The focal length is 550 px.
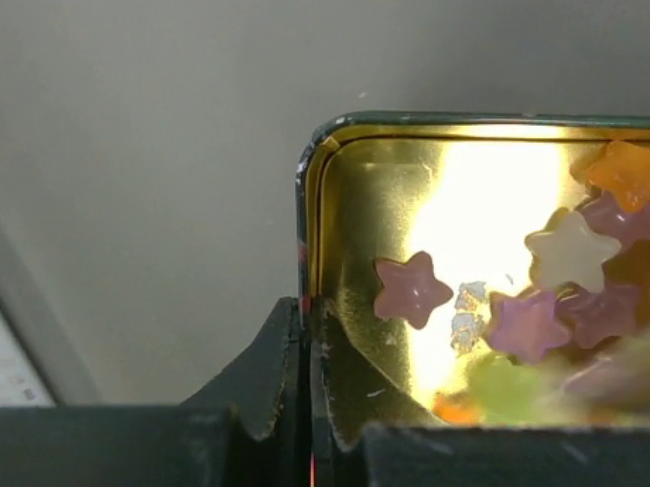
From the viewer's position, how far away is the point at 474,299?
0.152 meters

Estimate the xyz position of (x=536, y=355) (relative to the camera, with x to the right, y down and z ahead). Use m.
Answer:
(0.059, 0.031, 0.155)

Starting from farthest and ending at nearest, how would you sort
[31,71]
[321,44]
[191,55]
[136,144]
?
[31,71]
[136,144]
[191,55]
[321,44]

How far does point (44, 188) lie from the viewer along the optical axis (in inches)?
11.30

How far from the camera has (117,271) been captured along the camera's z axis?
0.274 m

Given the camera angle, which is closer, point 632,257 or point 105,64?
point 632,257

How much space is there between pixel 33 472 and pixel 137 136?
0.796ft

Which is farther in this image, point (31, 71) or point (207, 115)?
point (31, 71)

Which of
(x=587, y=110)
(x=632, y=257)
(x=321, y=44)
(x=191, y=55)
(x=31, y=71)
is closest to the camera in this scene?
(x=632, y=257)

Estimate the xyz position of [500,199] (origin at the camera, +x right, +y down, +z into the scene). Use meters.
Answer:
(0.046, -0.011, 0.146)

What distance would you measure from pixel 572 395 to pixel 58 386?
27.1 cm

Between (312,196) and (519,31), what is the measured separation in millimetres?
96

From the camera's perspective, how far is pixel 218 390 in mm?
86

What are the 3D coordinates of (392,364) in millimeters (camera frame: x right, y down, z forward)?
(19, 34, 155)

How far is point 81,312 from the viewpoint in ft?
0.951

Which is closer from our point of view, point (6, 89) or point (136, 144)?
point (136, 144)

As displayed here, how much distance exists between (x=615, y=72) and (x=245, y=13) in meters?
0.137

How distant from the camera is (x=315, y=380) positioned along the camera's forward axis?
0.091 metres

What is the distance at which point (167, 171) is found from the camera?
25.1 cm

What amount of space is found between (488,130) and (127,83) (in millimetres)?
179

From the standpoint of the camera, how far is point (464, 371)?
15.6cm

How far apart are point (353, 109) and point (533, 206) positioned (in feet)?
0.284

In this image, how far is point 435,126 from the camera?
139 millimetres
